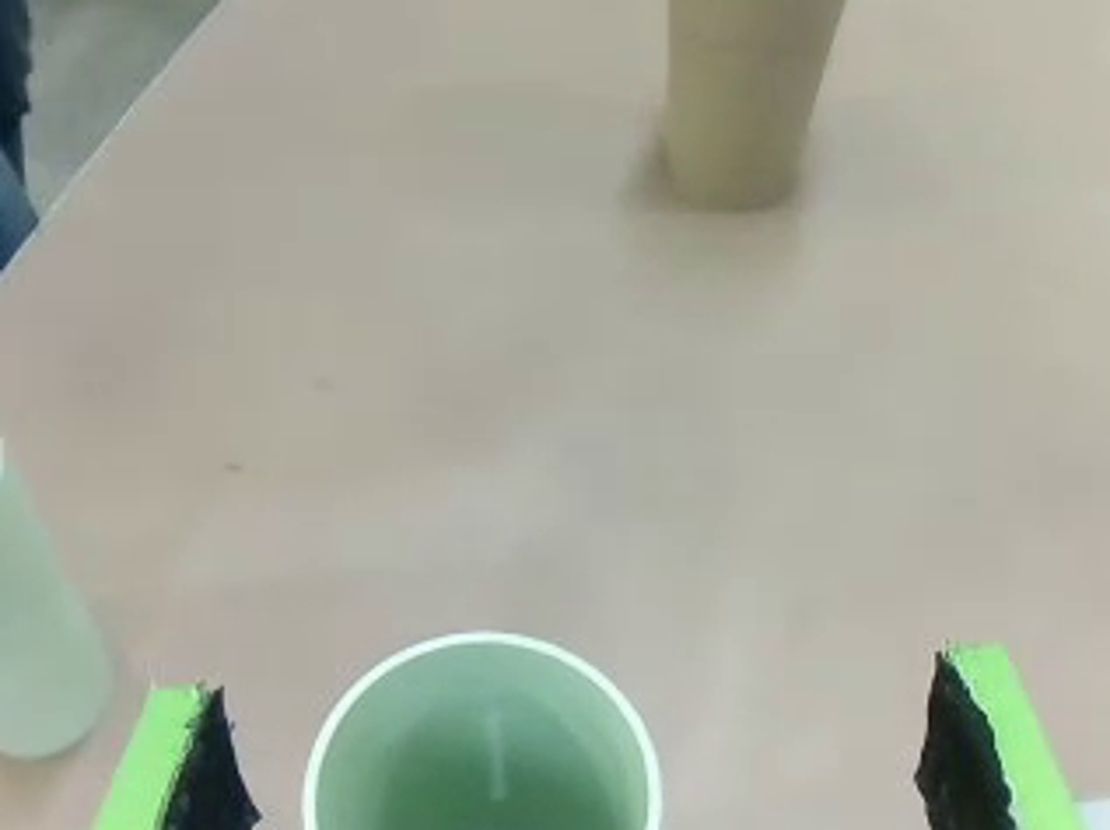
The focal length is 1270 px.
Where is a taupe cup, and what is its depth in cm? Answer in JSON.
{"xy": [747, 54], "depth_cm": 52.9}
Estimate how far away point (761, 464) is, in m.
0.53
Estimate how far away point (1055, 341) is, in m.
0.56
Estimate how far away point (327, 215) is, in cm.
63.7
